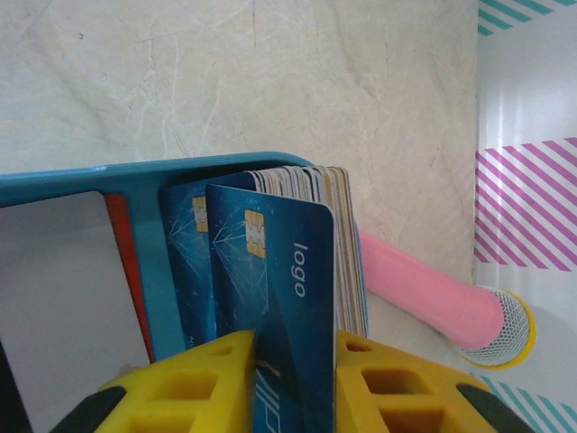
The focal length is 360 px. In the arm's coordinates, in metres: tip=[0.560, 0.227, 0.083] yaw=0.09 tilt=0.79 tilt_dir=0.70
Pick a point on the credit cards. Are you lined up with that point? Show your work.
Credit cards: at (348, 253)
Spot straight below the gripper: (190, 301)
Offset right in the picture ≈ 0.023 m
Offset up in the picture ≈ 0.024 m
Picture right, in the arm's axes = (cos(yaw), sin(yaw)) = (cos(0.09), sin(0.09)) = (0.996, 0.090)
Picture up, in the arm's axes = (-sin(yaw), cos(yaw)) = (-0.090, 0.996)
Move = offset right × picture right + offset up × picture up = 0.023 × (0.996, 0.090) + 0.024 × (-0.090, 0.996) = (0.021, 0.026) m
Target = tip + move = (0.560, 0.227) + (0.021, 0.026) = (0.581, 0.253) m
Distance to move = √(0.021² + 0.026²) = 0.033 m
Lined up (within 0.02 m)? 0.033 ≥ 0.02, so no
